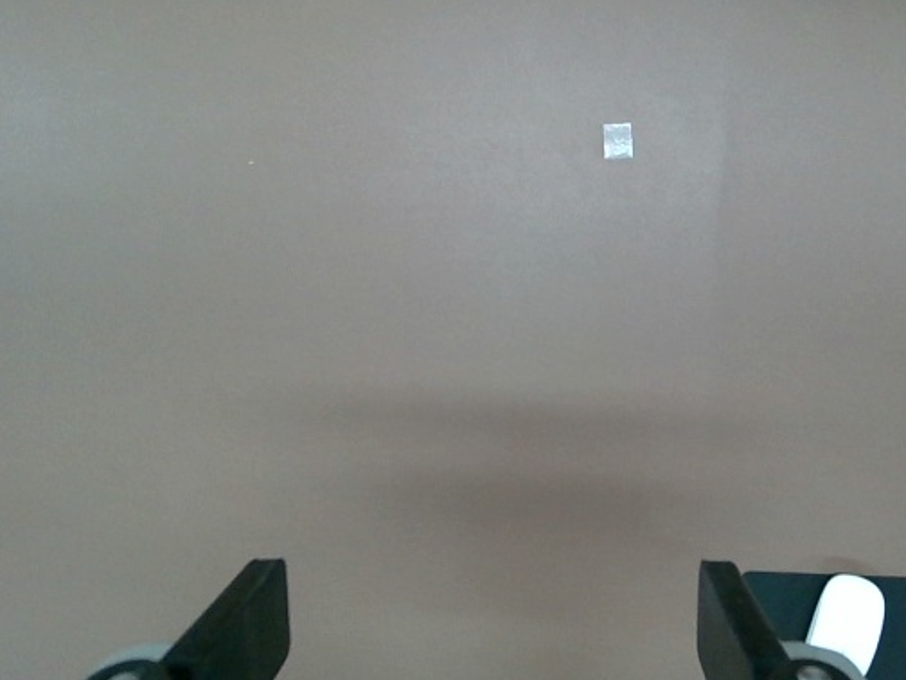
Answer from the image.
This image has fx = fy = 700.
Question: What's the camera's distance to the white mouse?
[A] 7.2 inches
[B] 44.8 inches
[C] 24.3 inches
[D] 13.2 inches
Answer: [C]

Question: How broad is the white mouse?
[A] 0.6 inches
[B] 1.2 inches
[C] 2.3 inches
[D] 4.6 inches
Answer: [C]

